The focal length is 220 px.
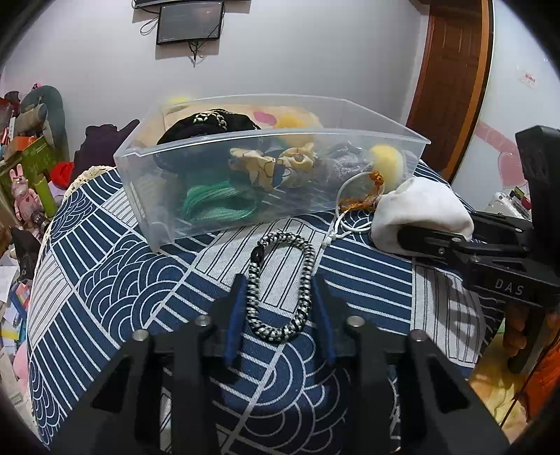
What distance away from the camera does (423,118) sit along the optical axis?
1600mm

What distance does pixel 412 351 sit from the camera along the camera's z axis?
0.187ft

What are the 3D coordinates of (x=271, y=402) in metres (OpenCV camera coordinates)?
(-0.004, 0.084, 0.078)

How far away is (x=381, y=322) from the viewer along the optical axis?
10.8 centimetres

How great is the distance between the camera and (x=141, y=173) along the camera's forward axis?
0.318 feet

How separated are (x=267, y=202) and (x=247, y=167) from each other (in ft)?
0.11

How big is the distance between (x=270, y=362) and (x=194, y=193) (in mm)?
105

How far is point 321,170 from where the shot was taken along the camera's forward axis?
5.80 inches

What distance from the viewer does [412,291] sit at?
0.12 meters

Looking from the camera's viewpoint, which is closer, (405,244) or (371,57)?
(405,244)

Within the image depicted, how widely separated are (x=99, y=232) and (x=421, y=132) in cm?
241.0

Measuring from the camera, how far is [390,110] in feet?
5.76

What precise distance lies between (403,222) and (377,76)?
2.06 metres

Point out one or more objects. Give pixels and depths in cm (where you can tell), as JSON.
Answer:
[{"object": "blue patterned tablecloth", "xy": [116, 280], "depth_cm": 11.5}, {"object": "wooden door", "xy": [452, 81]}, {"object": "clear plastic bin", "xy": [315, 137]}, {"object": "orange knot", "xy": [355, 204], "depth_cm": 17.9}]

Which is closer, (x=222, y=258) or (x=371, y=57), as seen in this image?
(x=222, y=258)

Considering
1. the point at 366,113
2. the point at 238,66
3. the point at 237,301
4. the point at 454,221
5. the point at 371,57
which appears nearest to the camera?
the point at 237,301

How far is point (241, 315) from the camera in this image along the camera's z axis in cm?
9.5

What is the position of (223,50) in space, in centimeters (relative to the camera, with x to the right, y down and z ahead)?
(-36.9, -113.6, 100.6)
